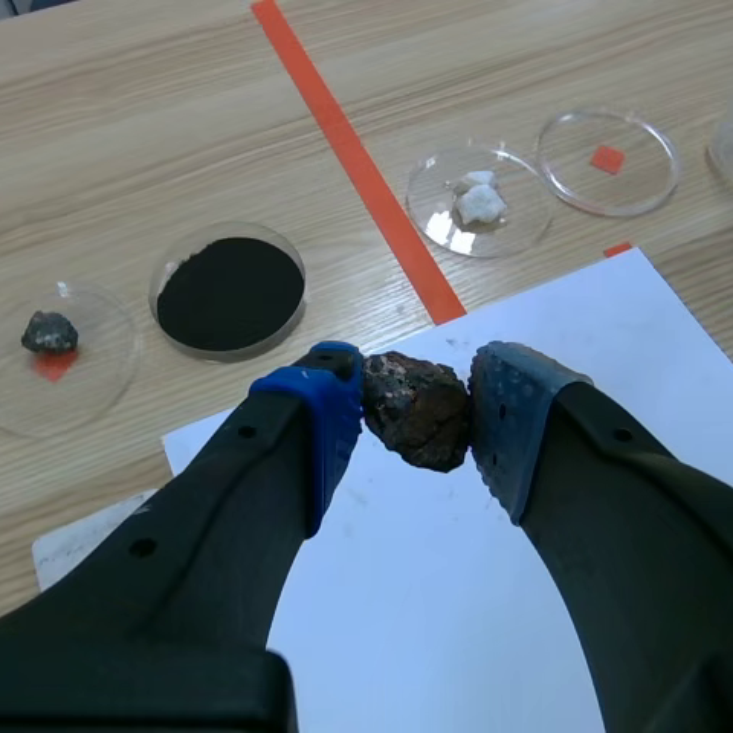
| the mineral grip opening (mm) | 25 |
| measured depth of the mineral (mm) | 142 |
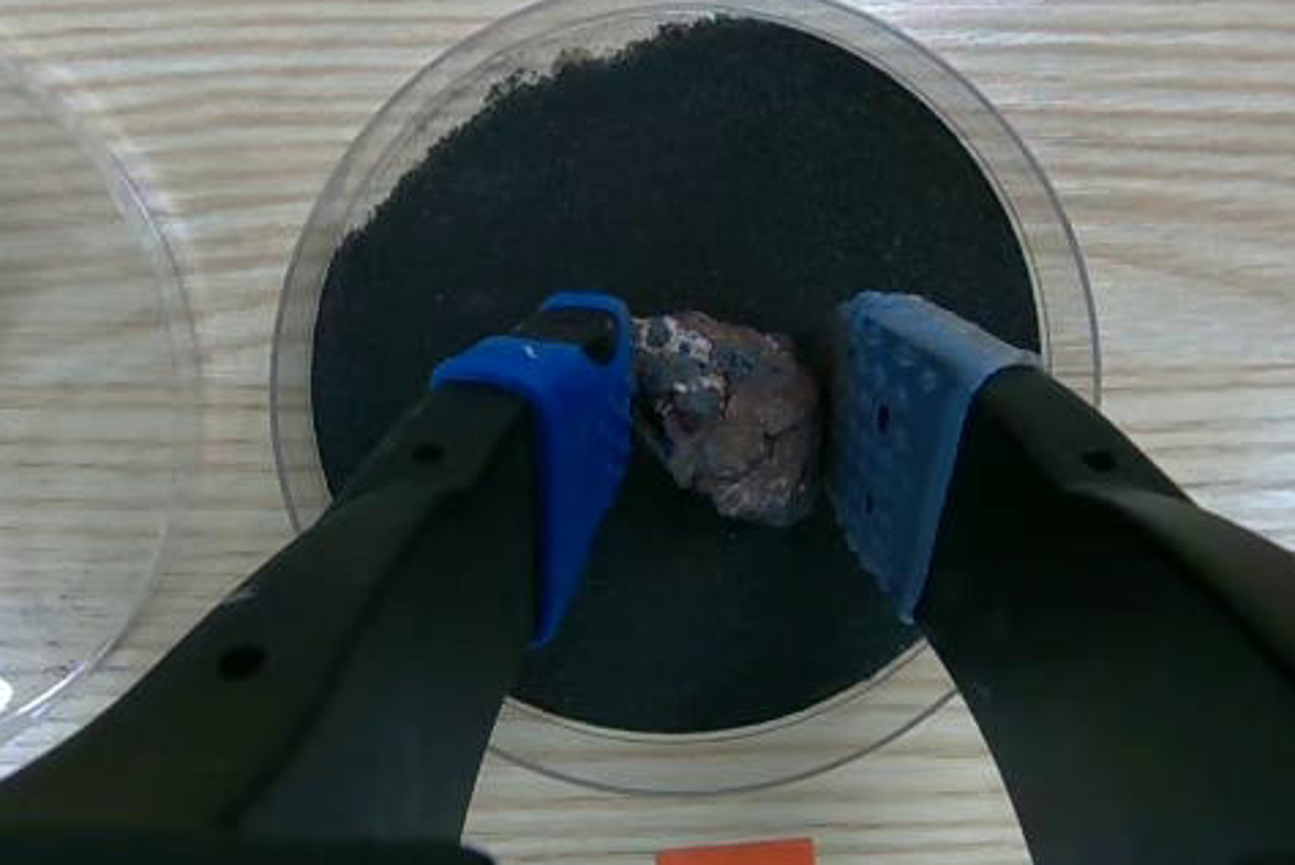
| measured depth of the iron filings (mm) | 125 |
